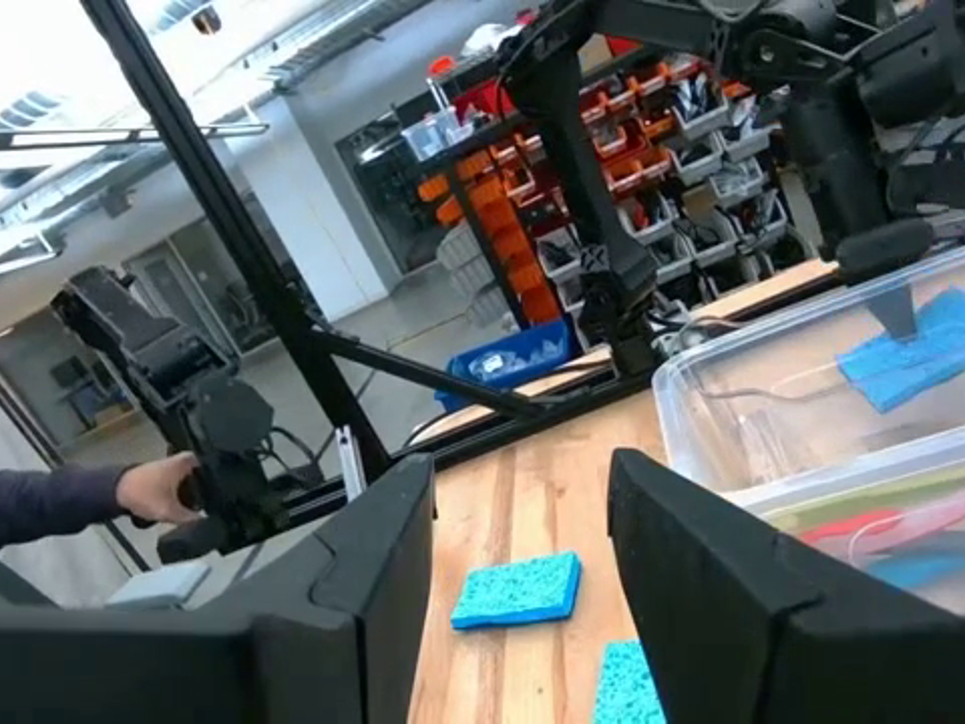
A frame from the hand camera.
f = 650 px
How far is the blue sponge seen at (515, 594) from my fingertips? around 449 millimeters
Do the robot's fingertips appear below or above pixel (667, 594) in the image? above
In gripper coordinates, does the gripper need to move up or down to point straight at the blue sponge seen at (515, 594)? down
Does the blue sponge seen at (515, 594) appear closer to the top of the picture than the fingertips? no
